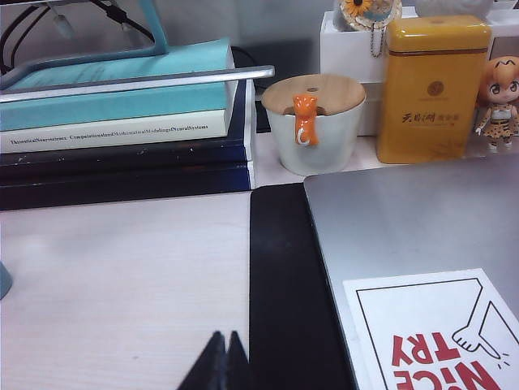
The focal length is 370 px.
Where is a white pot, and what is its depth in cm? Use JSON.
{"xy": [312, 126], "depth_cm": 33.8}
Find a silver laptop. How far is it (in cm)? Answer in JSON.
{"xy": [405, 219], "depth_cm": 29.9}
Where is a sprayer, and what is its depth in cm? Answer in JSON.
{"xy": [3, 280], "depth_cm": 29.4}
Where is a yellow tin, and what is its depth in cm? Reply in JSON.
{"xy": [435, 85], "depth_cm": 33.2}
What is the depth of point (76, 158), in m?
0.38
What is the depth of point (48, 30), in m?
0.51
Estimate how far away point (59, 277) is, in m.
0.31
